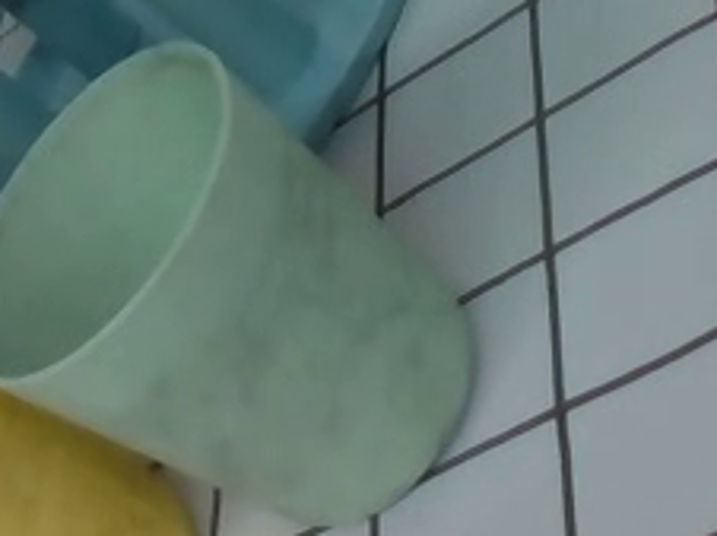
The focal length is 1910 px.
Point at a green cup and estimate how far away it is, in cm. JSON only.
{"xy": [185, 290], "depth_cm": 32.6}
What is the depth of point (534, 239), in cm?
38.7
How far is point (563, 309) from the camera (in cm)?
36.9
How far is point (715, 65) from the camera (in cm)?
37.9
